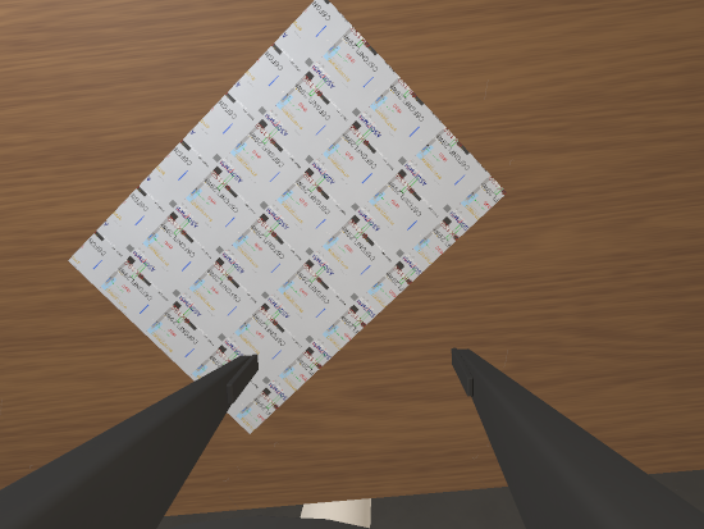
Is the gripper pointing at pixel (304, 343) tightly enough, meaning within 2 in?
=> no
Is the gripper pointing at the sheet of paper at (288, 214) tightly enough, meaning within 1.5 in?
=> no
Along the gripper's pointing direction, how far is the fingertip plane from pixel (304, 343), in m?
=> around 0.117 m
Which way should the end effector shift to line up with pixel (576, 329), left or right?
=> right
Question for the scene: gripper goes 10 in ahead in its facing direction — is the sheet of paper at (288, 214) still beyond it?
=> no
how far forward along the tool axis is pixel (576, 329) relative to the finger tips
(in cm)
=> around 11.4 cm
